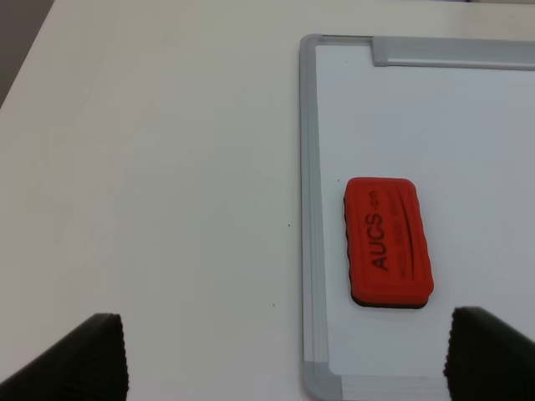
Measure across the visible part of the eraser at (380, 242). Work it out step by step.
True size ~ 5.9 cm
Opposite edges: (347, 245), (426, 239)
Size in the image = sqrt((426 - 347)**2 + (245 - 239)**2) = 79 px
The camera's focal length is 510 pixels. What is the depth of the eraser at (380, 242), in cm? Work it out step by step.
Distance = focal length * true size / size in the image = 510 * 5.9 / 79 = 38.1 cm
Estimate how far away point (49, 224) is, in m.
0.416
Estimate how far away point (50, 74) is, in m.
0.535
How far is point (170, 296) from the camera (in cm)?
37.7
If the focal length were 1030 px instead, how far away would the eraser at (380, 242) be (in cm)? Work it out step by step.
Distance = focal length * true size / size in the image = 1030 * 5.9 / 79 = 76.9 cm
